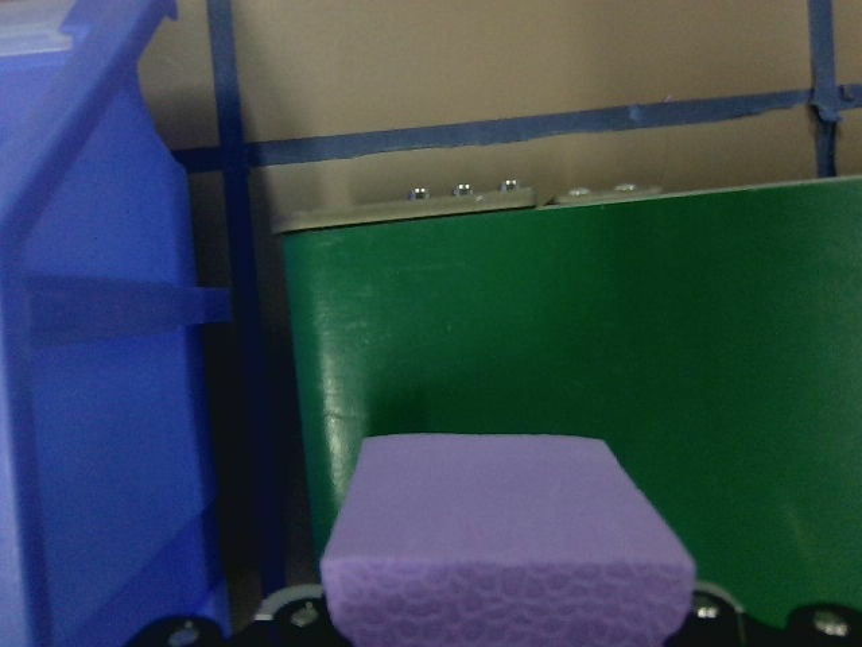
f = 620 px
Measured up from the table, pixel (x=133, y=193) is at 6.3 centimetres.
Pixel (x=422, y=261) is 7.0 centimetres above the table.
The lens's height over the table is 25.8 centimetres.
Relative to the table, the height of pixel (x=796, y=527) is 6.9 centimetres.
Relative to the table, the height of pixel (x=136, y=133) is 5.6 centimetres.
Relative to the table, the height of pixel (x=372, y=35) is 0.0 centimetres.
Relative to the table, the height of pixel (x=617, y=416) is 6.9 centimetres.
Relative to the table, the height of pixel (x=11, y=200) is 12.8 centimetres.
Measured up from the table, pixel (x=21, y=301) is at 13.0 centimetres.
